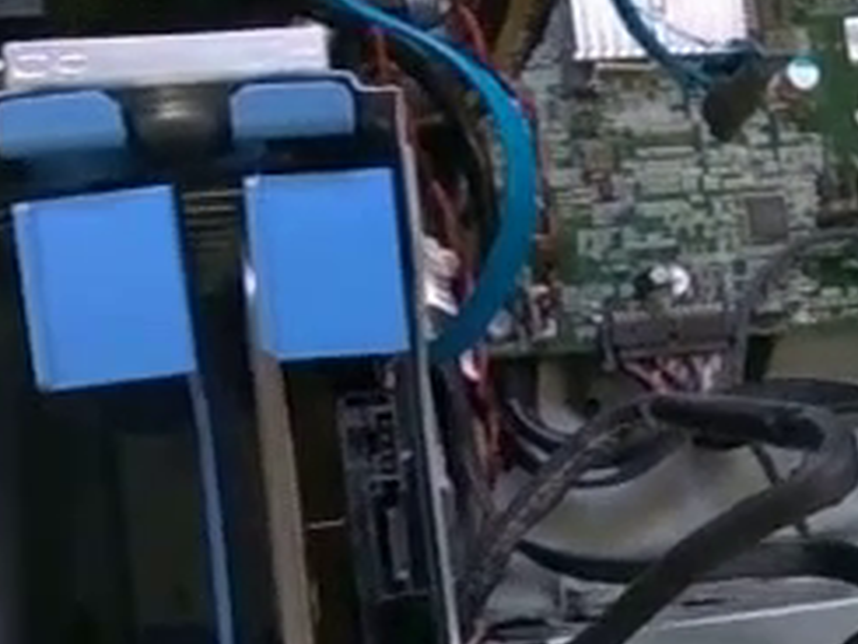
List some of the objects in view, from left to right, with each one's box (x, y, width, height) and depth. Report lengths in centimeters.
black cable: [392, 49, 105, 203]; 26.4 cm
black cable: [494, 364, 189, 126]; 33.5 cm

